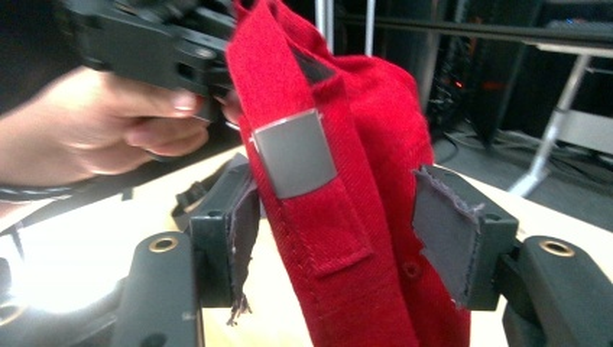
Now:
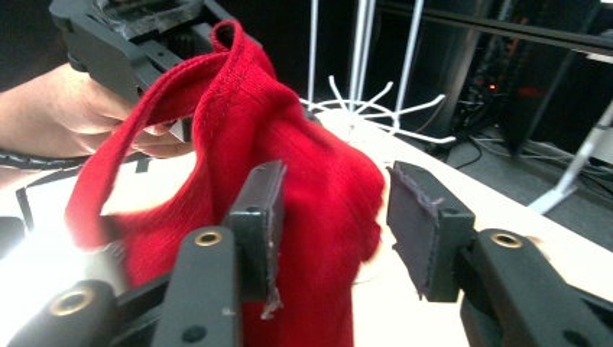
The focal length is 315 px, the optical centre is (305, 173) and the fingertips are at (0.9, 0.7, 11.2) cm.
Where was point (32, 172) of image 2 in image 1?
[24, 204]
